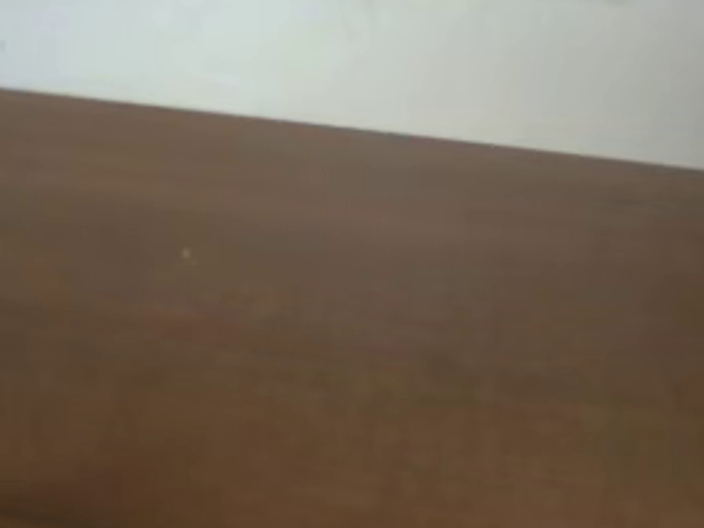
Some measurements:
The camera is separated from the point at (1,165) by 55.1 cm.
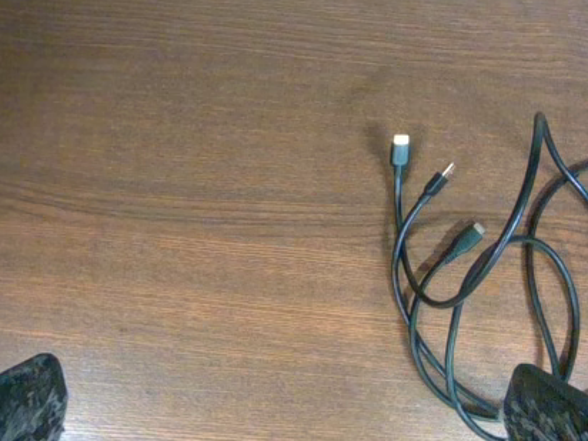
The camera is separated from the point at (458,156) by 41.4 cm.
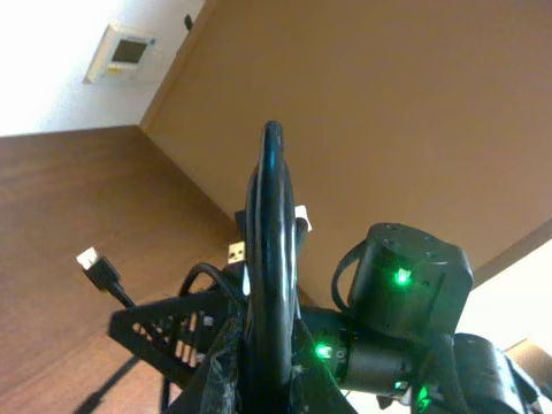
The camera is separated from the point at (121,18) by 70.2 cm.
